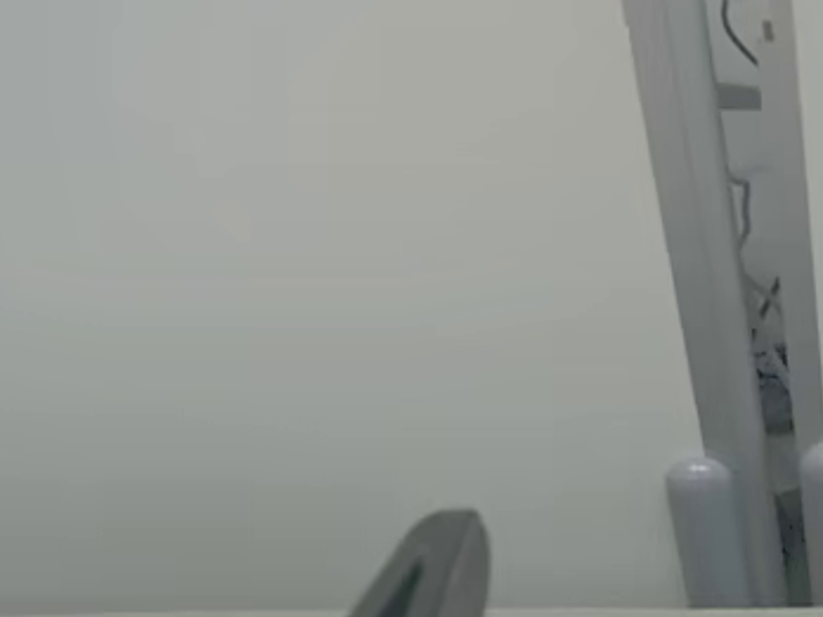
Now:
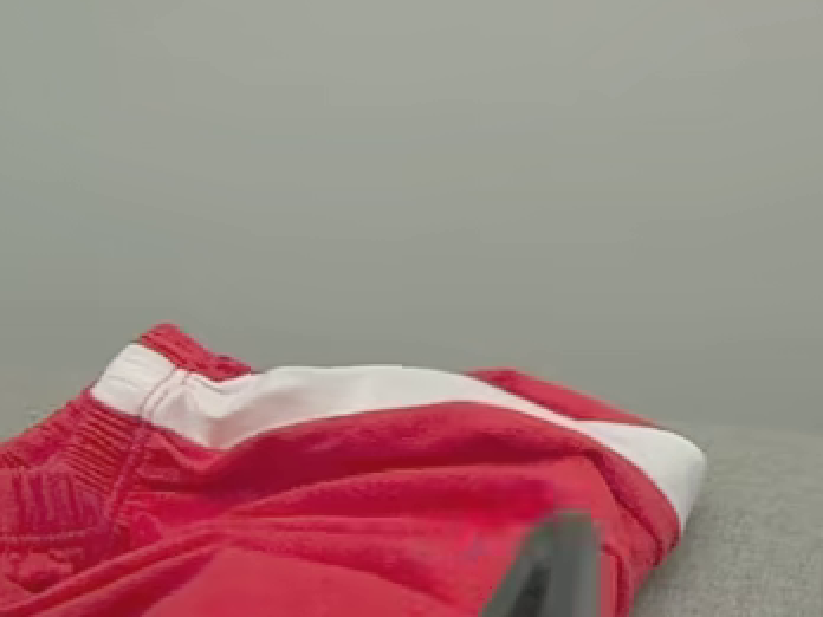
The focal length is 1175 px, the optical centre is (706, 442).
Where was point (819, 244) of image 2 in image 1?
[589, 349]
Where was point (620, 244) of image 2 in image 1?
[396, 372]
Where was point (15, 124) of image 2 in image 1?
out of view
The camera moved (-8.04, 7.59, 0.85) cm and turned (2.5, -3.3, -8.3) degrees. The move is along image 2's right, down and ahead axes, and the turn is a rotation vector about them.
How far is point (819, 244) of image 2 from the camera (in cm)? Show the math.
Match in image 1: (589, 349)
Lens distortion: small
Without the rotation = (589, 349) rotated by (-2.5, 3.3, 8.3) degrees = (668, 390)
Shift in x = 668 - 819 = -151 px
Pixels from centre = 668 - 706 = -38 px
Depth = (focal length * move right - pixels from centre * move ahead) / shift = (1175 * (-8.04) - (-38) * 0.85) / (-151) = (-9447 - (-32.3)) / (-151) = -9414.7 / (-151) = 62.3 cm
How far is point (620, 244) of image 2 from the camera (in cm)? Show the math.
Match in image 1: (396, 372)
Lens distortion: small
Without the rotation = (396, 372) rotated by (-2.5, 3.3, 8.3) degrees = (477, 385)
Shift in x = 477 - 620 = -143 px
Pixels from centre = 477 - 706 = -229 px
Depth = (focal length * move right - pixels from centre * move ahead) / shift = (1175 * (-8.04) - (-229) * 0.85) / (-143) = (-9447 - (-194.65)) / (-143) = -9252.35 / (-143) = 64.7 cm
